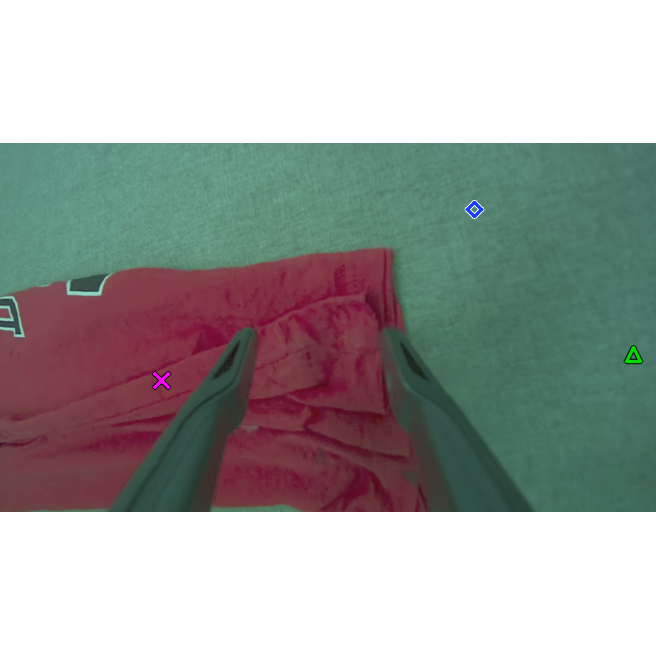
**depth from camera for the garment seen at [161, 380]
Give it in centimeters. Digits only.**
15.7

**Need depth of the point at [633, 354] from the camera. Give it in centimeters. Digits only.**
11.8

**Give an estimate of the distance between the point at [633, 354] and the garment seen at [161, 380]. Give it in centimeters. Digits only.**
20.5

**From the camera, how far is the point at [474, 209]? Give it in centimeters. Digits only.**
13.3

